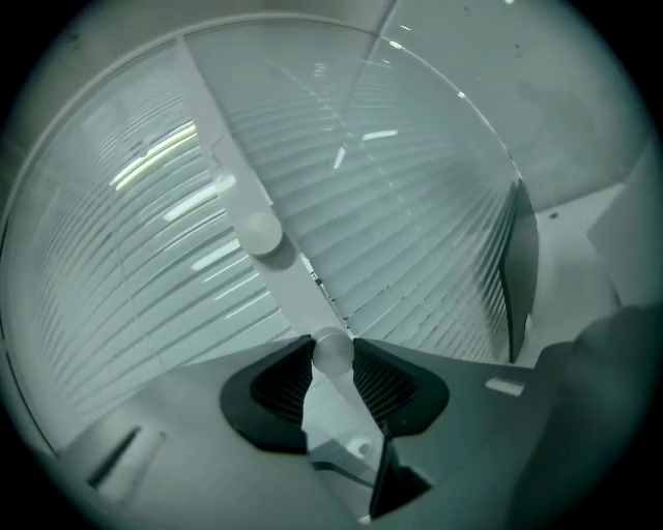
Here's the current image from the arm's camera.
- What's the distance from my viewpoint to the surface at (458,159)? I need it in m.
- Approximately 0.244 meters
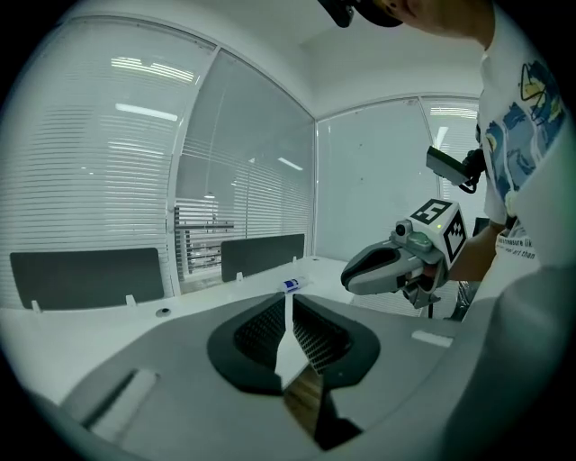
- What's the distance from my viewpoint to the surface at (188,155)? I need it in m.
- Approximately 0.530 meters
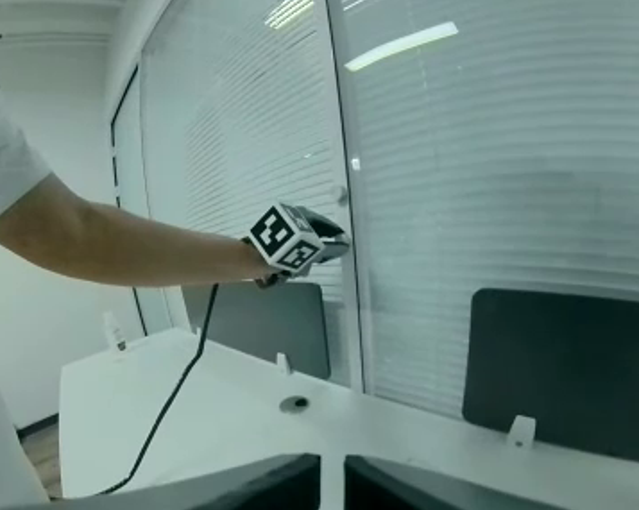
- What's the distance from my viewpoint to the surface at (237,407)? I need it in m.
- Approximately 0.521 meters
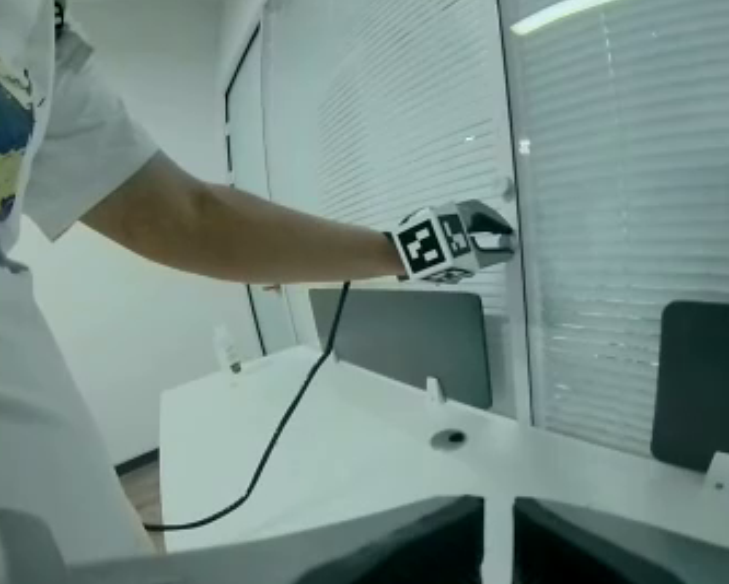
- What's the distance from my viewpoint to the surface at (261,154)? I need it in m.
- Approximately 1.560 meters
